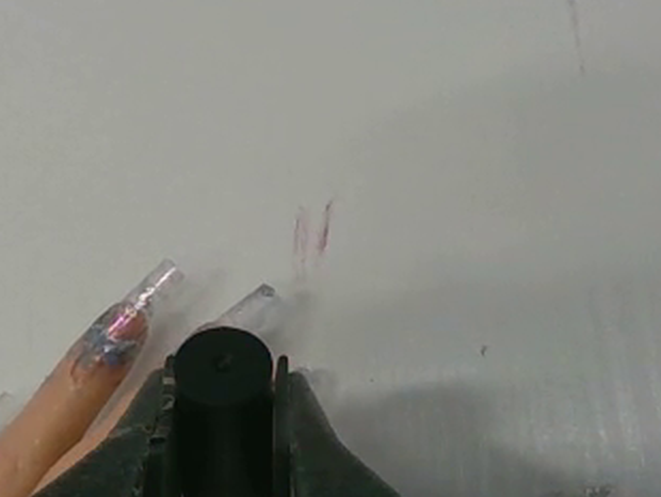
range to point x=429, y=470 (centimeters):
16
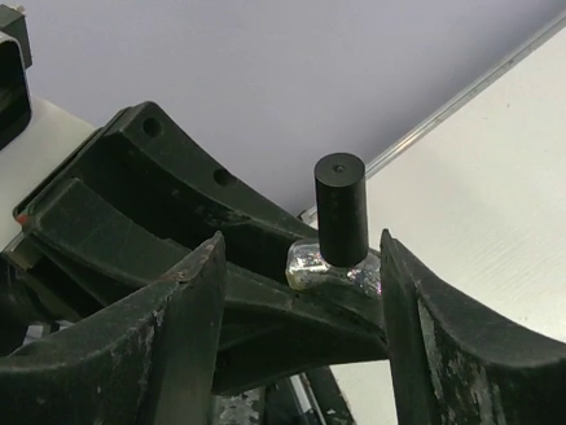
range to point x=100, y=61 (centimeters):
52
